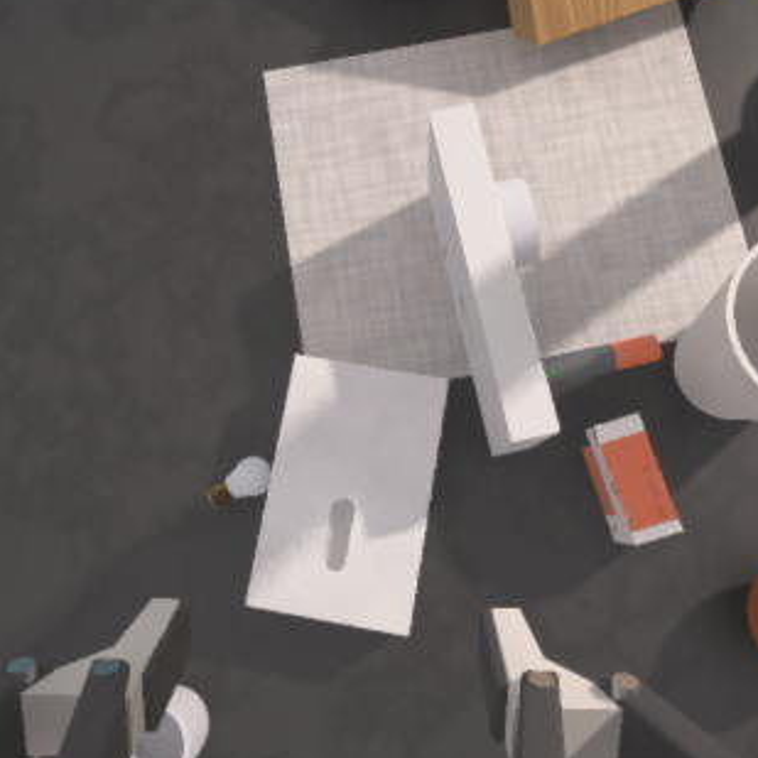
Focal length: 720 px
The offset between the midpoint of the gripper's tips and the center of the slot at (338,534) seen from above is 2.6cm.
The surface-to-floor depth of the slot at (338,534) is 1.0cm.
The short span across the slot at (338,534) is 1.2cm.
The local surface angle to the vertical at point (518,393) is 90 degrees.
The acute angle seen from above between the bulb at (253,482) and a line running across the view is 28 degrees.
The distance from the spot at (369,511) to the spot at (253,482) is 6.7cm.
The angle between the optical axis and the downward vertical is 11 degrees.
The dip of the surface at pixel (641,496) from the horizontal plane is 0 degrees.
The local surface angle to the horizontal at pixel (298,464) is 0 degrees.
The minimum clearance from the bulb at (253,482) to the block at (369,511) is 0.5cm.
